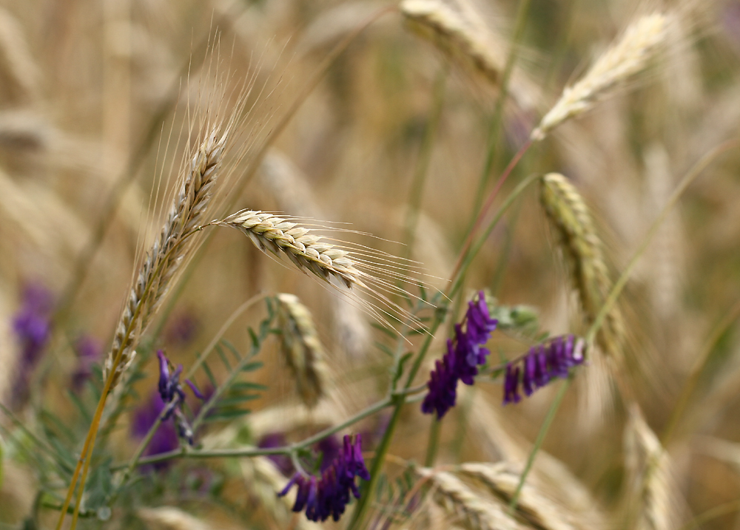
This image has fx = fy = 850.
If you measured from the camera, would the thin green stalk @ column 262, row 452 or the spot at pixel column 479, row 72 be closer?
the thin green stalk @ column 262, row 452
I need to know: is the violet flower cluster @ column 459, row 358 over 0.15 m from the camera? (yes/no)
yes
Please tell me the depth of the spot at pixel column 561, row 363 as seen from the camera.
0.305 m
